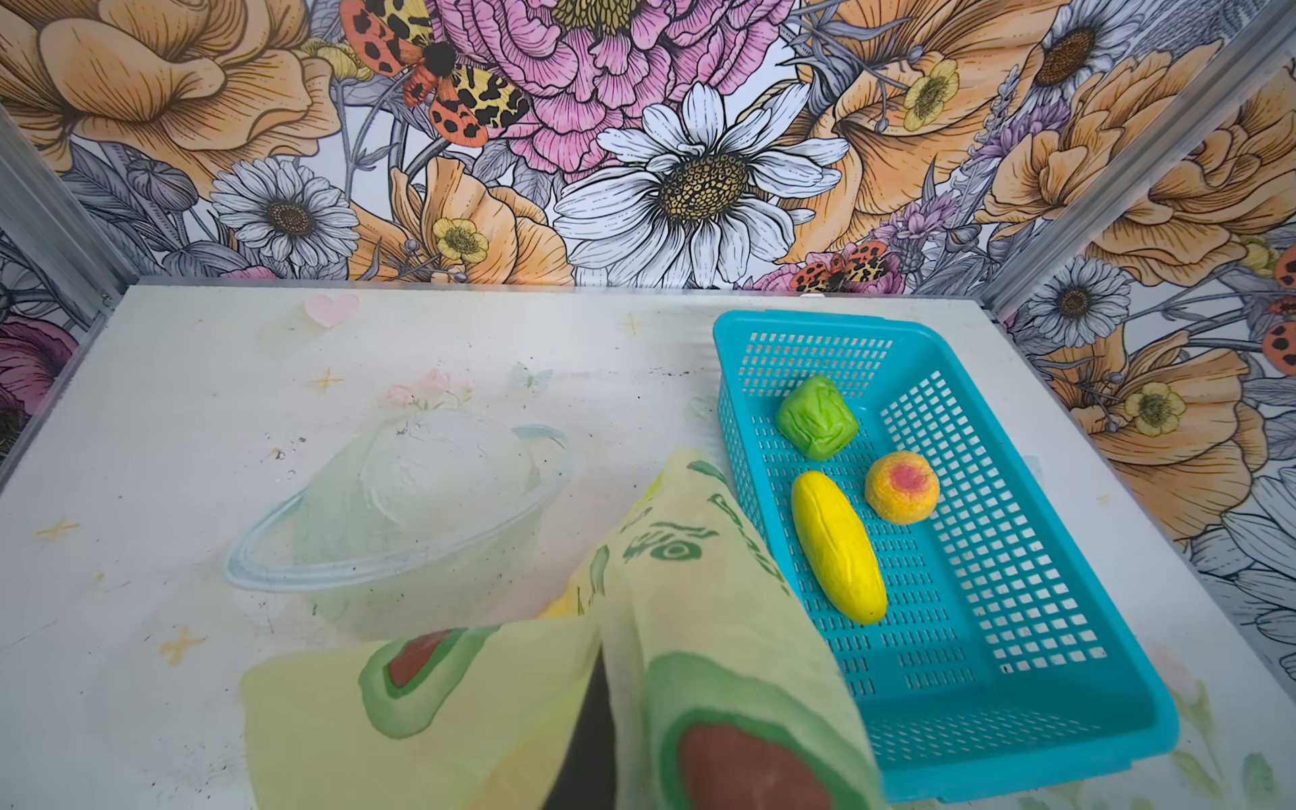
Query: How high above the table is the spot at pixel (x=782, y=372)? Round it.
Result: 5 centimetres.
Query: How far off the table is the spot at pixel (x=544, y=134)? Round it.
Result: 17 centimetres.
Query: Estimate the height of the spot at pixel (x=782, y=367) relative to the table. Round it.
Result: 5 centimetres.
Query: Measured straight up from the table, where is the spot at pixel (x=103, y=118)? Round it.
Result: 14 centimetres.
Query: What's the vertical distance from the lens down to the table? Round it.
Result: 40 centimetres.
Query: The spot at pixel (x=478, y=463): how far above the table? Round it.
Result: 0 centimetres.
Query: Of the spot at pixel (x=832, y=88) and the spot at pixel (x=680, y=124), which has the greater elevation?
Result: The spot at pixel (x=832, y=88).
